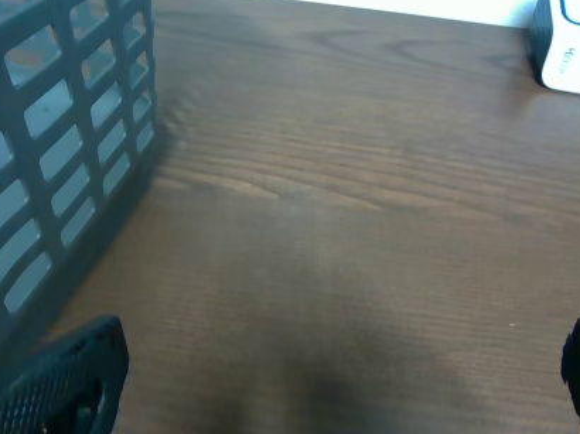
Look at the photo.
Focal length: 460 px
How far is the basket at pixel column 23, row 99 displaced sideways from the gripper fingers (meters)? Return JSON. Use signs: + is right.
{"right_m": -0.113}
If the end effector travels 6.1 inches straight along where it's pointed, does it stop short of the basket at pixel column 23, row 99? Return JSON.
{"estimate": false}
